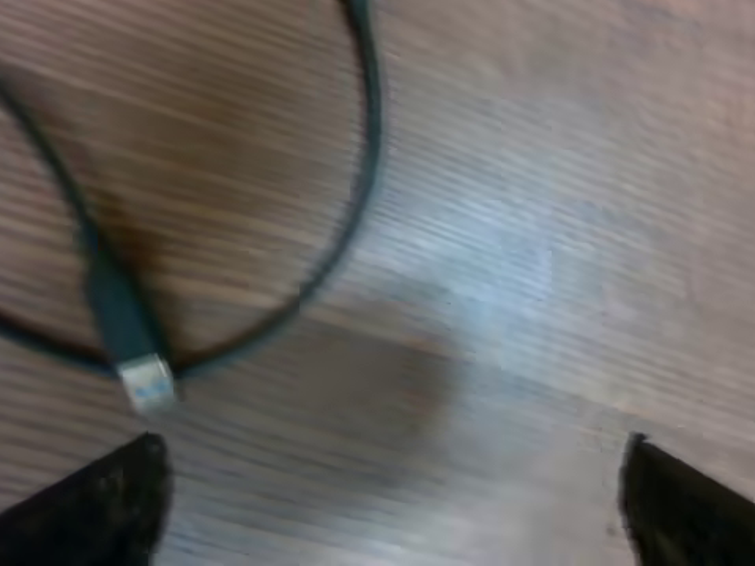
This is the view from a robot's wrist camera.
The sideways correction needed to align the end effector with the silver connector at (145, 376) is 0.069 metres left.
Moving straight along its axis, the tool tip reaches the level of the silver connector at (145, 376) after 0.042 metres.
